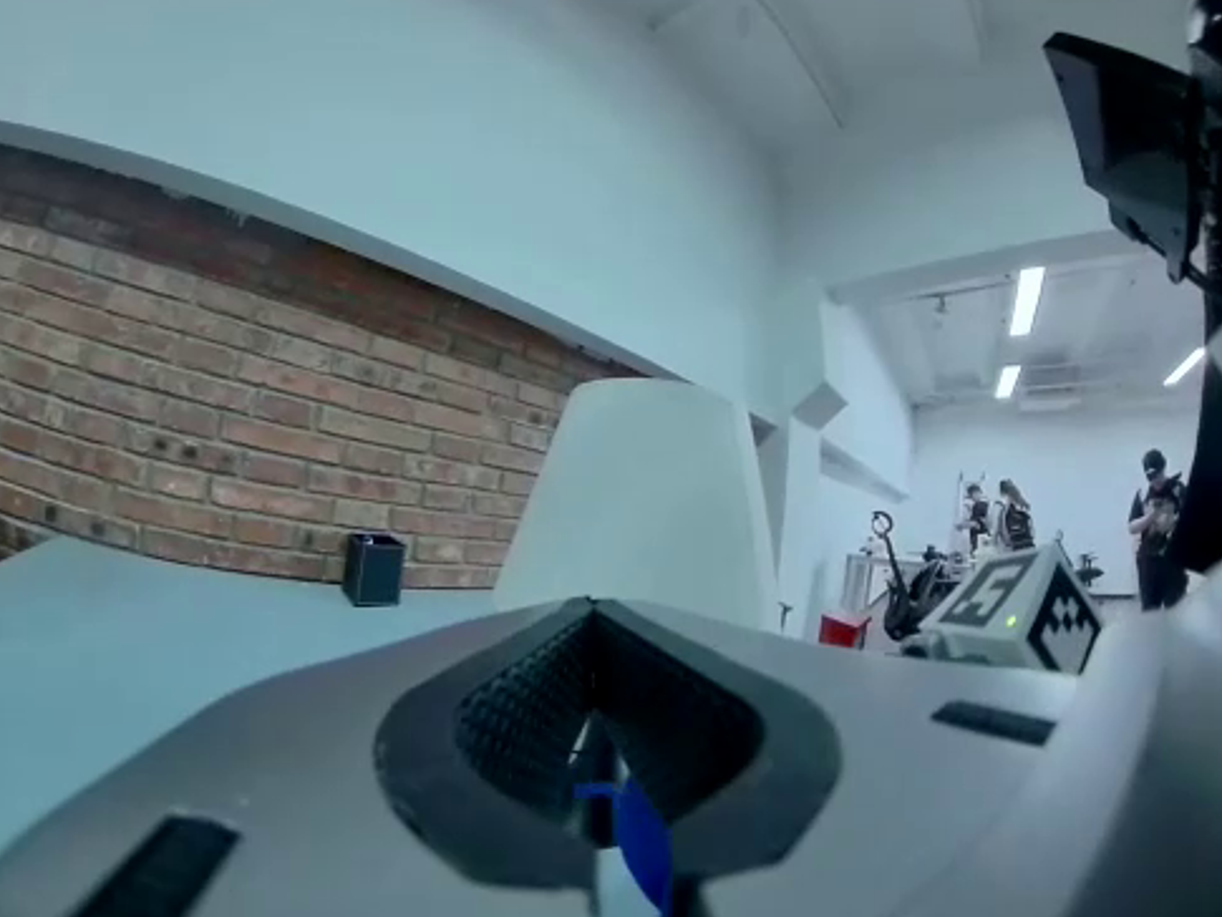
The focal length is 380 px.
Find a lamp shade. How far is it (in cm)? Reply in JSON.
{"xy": [646, 507], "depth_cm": 21.8}
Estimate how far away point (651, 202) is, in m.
1.190
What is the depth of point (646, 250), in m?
1.147
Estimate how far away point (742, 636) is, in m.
0.085
